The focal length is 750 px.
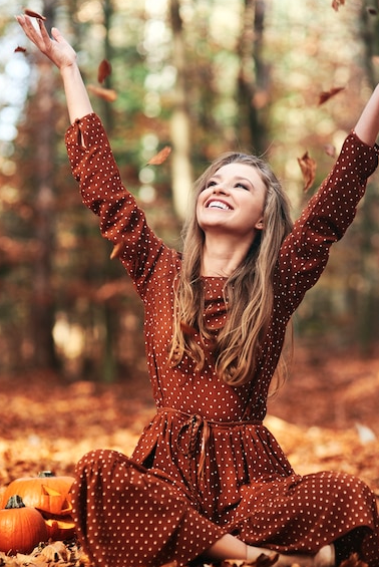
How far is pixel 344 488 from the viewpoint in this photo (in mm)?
2861

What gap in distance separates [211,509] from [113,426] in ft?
21.8

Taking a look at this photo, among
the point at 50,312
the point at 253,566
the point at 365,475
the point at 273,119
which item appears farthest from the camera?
the point at 273,119

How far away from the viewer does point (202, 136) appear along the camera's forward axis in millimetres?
16808

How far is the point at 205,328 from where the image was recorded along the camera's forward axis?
334cm

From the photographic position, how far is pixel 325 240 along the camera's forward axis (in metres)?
3.30

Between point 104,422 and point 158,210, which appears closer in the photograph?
point 104,422

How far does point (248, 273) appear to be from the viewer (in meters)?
3.43

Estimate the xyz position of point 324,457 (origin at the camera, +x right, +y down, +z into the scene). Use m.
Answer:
(1.23, 1.58, 6.78)

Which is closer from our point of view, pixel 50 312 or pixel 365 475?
pixel 365 475

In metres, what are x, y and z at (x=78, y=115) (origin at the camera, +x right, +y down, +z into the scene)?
(-0.51, -0.77, 3.44)

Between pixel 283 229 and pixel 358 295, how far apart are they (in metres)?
18.7

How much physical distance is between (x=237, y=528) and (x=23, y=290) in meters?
13.4

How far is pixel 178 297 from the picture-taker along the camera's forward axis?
3.40 metres

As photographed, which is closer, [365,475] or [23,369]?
[365,475]

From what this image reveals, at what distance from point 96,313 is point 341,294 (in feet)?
44.5

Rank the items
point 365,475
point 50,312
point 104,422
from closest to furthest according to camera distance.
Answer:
point 365,475 → point 104,422 → point 50,312

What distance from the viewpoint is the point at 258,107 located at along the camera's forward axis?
13.0 meters

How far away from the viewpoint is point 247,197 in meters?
3.49

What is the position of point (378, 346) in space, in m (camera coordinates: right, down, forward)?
(5.19, 1.74, 20.44)

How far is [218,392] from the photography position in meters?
3.26

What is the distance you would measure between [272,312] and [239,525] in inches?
38.0

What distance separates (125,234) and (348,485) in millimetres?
1456
